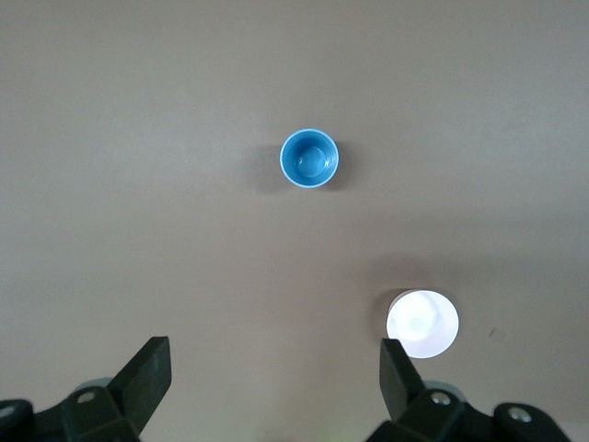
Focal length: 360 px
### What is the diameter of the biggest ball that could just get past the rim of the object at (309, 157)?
~7.6 cm.

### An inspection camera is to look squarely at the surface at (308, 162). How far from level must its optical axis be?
~87°.

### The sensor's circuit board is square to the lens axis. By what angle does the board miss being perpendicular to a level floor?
~83°.

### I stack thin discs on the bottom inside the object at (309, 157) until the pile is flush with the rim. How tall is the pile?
~7.9 cm.

